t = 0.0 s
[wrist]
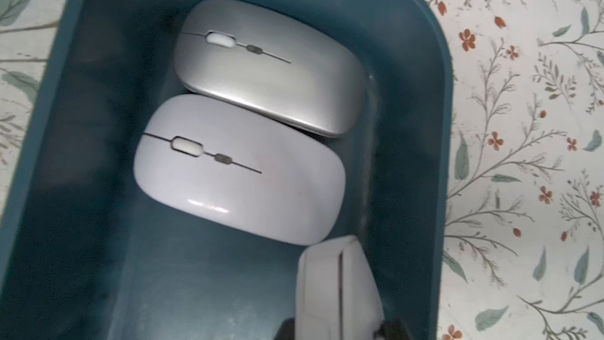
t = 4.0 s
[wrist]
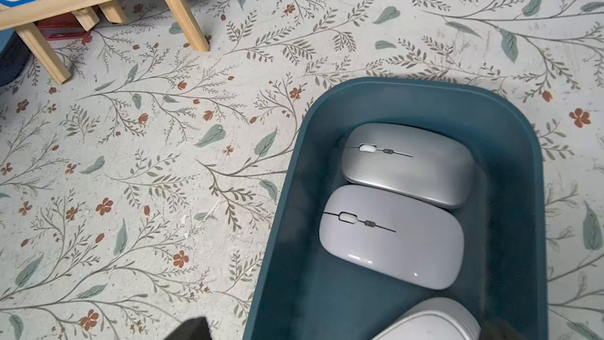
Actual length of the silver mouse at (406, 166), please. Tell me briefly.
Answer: About 10.9 centimeters, I think.
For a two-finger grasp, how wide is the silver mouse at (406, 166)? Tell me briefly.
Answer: About 5.5 centimeters.
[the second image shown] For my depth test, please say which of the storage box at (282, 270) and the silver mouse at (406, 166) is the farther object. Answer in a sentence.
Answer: The silver mouse lies farther out.
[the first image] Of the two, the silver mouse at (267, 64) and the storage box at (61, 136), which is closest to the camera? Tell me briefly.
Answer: Looks like the storage box.
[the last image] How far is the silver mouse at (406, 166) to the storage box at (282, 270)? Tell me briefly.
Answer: approx 11.9 centimeters
